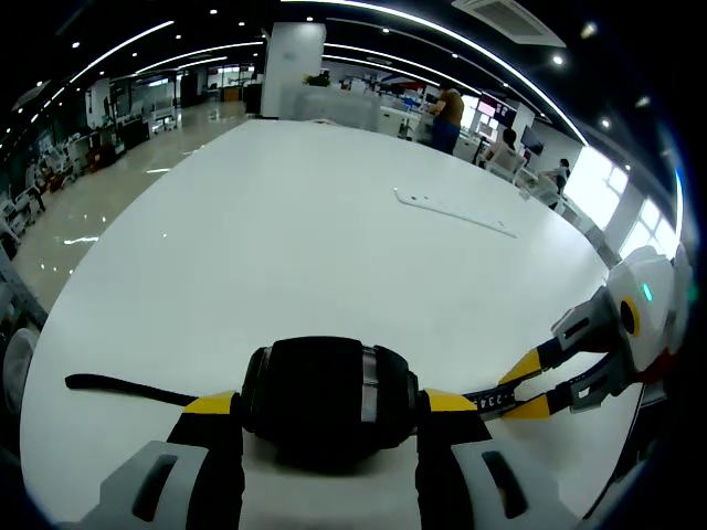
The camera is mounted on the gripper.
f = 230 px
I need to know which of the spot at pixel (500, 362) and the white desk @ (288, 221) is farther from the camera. The white desk @ (288, 221) is more distant.
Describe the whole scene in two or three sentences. A gripper with yellow-tipped fingers holds a black object over a large white table, while a second gripper at the right pinches a dark strip marked with numbers. A thin white strip lies farther back on the table. Beyond it is a large office with a shiny floor, a dark ceiling with bright lights, and a few people.
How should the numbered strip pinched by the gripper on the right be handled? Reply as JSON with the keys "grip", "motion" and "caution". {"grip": "pinch the end of the strip firmly", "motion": "pull slowly and straight while the black body is held steady", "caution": "do not twist the strip or let it go suddenly"}
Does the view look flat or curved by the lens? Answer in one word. Curved
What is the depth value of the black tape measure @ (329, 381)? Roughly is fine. The depth is 7 cm.
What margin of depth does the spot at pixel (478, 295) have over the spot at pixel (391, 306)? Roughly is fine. Just about 4 cm.
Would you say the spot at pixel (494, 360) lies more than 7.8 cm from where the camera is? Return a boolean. True
